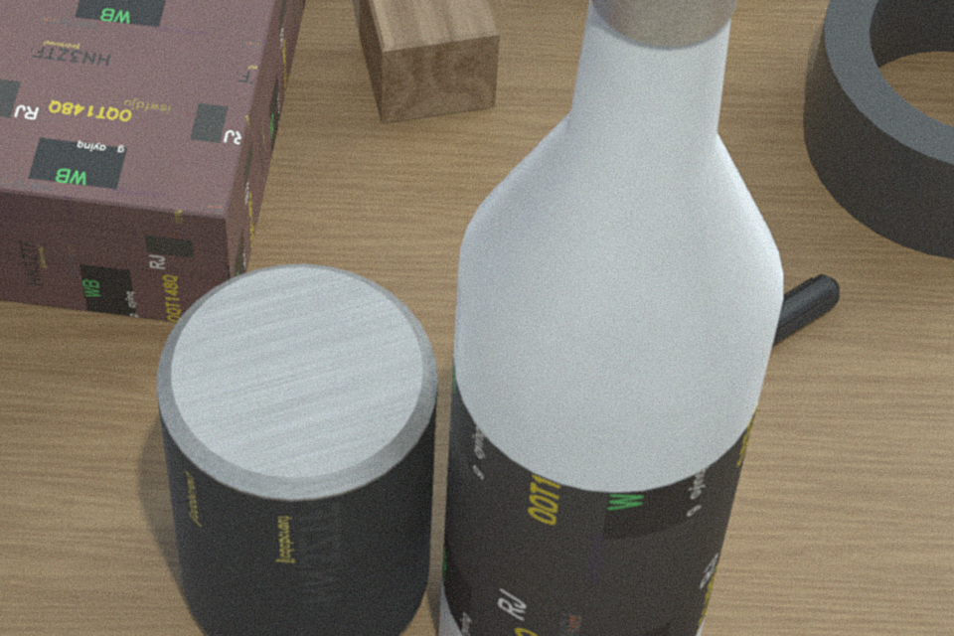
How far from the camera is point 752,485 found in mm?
754

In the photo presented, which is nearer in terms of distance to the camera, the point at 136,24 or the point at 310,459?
the point at 310,459

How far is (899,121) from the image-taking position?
2.545ft

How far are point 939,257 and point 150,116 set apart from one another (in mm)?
263

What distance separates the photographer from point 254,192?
30.98 inches

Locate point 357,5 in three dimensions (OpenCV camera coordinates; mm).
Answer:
(-42, -110, 859)

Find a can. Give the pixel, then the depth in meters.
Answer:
(300,454), 0.626 meters

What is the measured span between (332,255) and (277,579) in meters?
0.165

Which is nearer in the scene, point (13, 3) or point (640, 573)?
point (640, 573)

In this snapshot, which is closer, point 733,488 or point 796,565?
point 733,488

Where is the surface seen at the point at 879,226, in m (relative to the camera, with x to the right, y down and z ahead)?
(0.133, -0.030, 0.806)

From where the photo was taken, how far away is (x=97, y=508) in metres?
0.741

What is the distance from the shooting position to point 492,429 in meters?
0.579

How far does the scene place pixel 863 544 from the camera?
743 millimetres

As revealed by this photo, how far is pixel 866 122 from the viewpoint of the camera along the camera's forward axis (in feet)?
2.554

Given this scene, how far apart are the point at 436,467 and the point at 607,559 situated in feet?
0.513

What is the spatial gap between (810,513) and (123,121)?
24.3 centimetres

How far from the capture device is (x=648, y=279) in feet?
1.735
